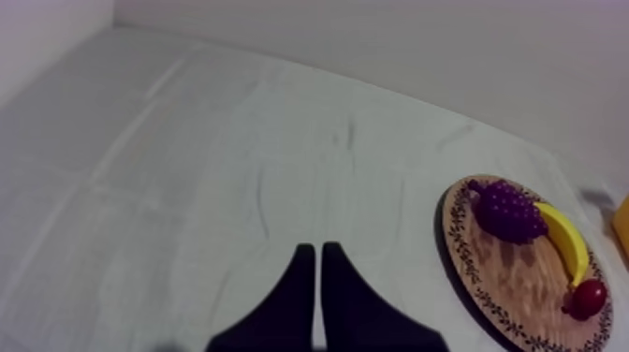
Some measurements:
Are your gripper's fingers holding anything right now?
No, your gripper's fingers are empty.
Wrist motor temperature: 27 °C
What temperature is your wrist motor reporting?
Your wrist motor is reporting 27 °C.
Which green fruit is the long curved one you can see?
It's yellow, not green: a banana.
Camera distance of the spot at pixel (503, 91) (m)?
0.652 metres
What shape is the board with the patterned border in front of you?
The board is round.
